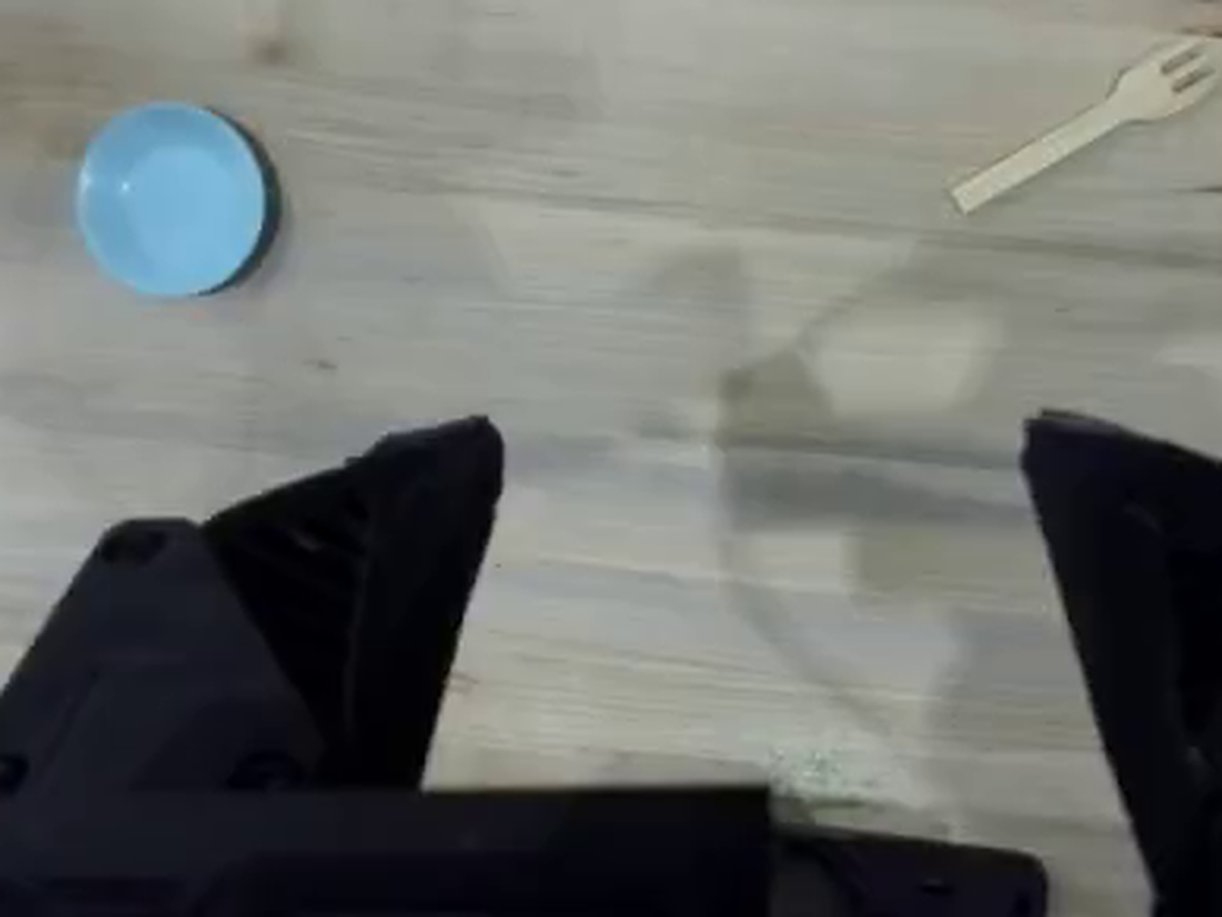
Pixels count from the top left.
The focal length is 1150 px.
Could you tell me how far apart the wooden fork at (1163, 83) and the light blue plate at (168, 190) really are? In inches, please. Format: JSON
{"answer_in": 16.0}
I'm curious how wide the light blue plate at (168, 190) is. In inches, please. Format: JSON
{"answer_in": 3.1}
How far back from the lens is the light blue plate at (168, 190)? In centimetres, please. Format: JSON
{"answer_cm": 47.6}
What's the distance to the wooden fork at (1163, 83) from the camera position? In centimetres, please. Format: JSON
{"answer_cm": 45.2}
